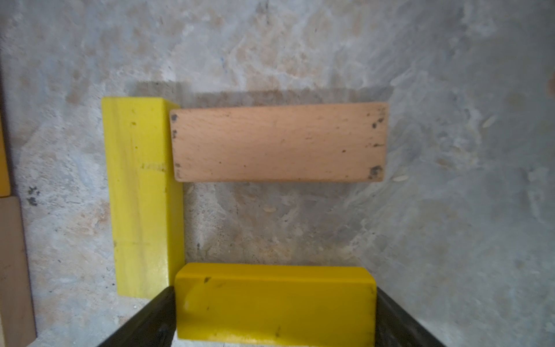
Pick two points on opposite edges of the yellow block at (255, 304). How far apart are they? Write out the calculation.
Physical size ≈ 8.9 cm
Edges: (176, 302), (375, 307)
Apparent size = √((375 − 176)² + (307 − 302)²) = 199 px
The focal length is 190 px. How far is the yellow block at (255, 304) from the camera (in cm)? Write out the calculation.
Depth = focal length × physical size ÷ apparent size = 190 × 8.9 ÷ 199 = 8.5 cm
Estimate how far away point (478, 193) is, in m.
0.09
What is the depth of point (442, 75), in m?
0.09
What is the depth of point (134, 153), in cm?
8.9
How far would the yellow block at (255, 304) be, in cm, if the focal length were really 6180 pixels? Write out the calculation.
Depth = focal length × physical size ÷ apparent size = 6180 × 8.9 ÷ 199 = 276.4 cm
